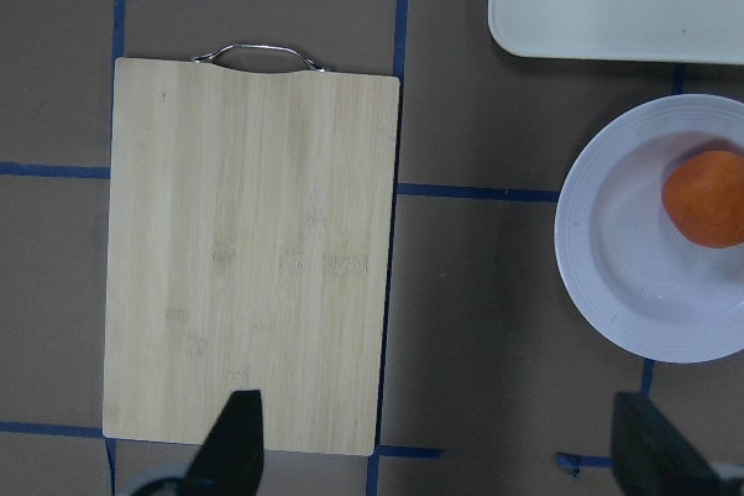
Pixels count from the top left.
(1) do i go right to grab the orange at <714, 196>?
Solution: Yes.
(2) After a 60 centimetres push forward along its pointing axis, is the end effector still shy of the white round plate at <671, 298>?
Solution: No.
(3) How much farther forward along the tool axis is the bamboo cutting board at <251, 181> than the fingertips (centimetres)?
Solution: Roughly 34.1 centimetres.
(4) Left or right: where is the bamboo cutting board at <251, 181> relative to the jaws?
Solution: Left.
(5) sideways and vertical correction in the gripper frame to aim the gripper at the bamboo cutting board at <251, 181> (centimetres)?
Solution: Left by 13.3 centimetres and up by 4.0 centimetres.
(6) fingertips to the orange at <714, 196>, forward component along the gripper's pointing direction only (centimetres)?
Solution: Roughly 29.1 centimetres.
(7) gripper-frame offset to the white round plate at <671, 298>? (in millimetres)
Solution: Right by 233 millimetres, down by 62 millimetres and forward by 337 millimetres.
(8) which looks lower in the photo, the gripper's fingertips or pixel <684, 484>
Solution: Pixel <684, 484>.
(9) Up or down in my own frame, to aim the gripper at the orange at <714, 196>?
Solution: Up.
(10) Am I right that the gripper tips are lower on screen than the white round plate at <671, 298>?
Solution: Yes.
